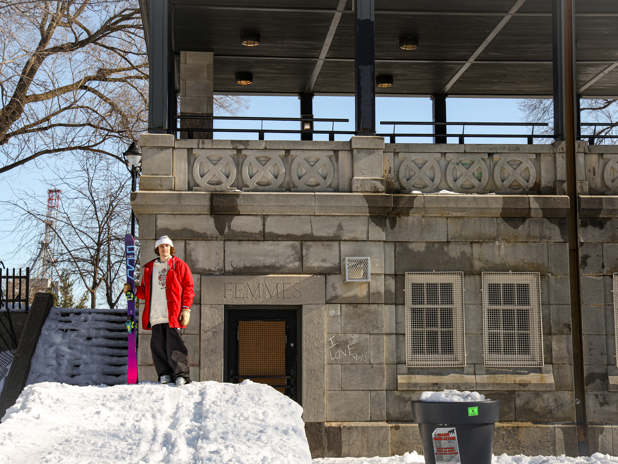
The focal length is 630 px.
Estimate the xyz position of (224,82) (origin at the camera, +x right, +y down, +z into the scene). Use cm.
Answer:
(-215, -382, 1617)

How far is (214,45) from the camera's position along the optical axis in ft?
43.8

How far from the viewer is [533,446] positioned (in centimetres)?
946

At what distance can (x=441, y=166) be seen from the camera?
33.0 feet

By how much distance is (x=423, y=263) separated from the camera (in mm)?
9851

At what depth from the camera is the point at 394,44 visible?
44.6 feet

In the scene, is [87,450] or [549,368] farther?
[549,368]

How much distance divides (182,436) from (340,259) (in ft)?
14.0

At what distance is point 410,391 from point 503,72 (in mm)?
9133

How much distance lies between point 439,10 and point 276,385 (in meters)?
7.53

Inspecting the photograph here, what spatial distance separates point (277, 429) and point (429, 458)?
1.85 metres

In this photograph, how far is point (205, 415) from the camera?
6.46m

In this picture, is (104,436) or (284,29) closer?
(104,436)

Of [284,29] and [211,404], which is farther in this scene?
[284,29]

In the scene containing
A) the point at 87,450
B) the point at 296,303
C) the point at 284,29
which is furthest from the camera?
the point at 284,29

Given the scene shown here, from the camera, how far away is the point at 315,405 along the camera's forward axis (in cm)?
931

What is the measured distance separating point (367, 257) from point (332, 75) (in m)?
7.26

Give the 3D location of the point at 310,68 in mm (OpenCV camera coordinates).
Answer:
(28, -3892, 15024)

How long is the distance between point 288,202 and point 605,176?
522 cm

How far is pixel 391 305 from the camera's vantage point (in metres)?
9.72

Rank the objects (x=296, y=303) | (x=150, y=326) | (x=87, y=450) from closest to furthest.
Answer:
(x=87, y=450), (x=150, y=326), (x=296, y=303)

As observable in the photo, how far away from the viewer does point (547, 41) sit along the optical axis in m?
13.4

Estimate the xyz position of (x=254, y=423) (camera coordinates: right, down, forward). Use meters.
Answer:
(-0.55, 1.94, 6.43)
